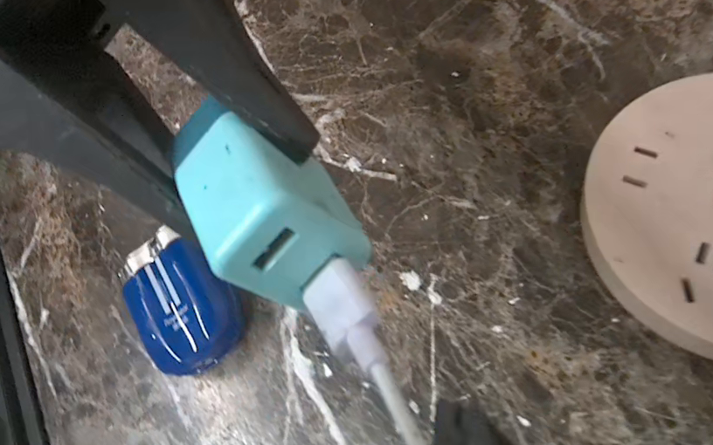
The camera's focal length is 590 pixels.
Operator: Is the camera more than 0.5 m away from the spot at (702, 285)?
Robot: no
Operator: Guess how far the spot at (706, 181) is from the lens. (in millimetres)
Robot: around 259 mm
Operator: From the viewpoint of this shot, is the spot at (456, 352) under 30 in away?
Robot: yes
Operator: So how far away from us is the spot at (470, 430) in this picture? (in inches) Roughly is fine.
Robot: around 4 in
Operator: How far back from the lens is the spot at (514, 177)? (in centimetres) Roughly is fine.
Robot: around 31 cm
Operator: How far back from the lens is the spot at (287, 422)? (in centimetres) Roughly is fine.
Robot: around 30 cm
